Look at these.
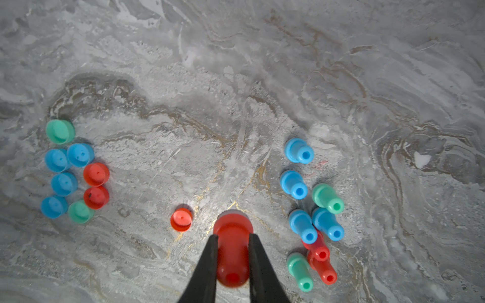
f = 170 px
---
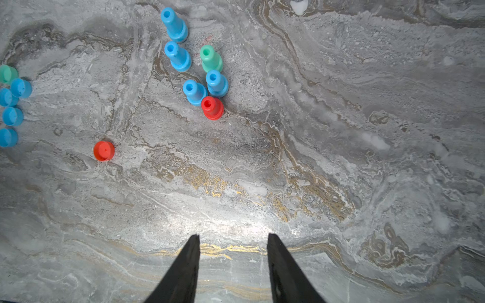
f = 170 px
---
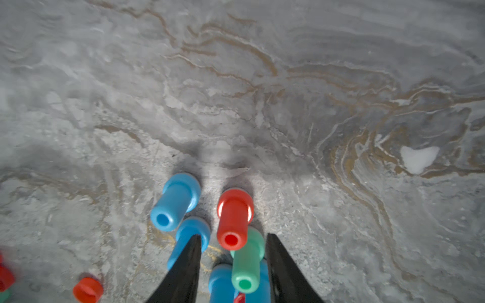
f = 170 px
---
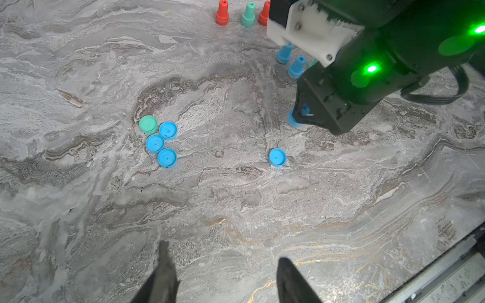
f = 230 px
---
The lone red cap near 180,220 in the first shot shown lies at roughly 8.4 inches from the camera.
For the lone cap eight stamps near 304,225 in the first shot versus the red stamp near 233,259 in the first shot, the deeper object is the lone cap eight stamps.
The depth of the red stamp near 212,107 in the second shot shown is 7.5 inches.
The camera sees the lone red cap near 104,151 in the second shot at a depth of 9.5 inches.
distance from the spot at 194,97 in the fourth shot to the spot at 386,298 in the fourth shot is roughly 14.6 inches
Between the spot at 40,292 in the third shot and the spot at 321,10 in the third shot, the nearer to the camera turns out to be the spot at 321,10 in the third shot.
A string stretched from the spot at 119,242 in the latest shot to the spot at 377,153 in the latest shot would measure 15.8 inches.
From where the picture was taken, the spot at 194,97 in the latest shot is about 14.5 inches away.
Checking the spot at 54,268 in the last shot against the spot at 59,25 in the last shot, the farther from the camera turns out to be the spot at 59,25 in the last shot.
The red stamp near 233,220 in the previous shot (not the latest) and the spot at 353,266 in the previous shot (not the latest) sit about 4.4 inches from each other.
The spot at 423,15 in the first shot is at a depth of 7.5 inches.
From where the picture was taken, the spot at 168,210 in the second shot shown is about 9.1 inches away.
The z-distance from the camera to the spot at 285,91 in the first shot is 7.8 inches.
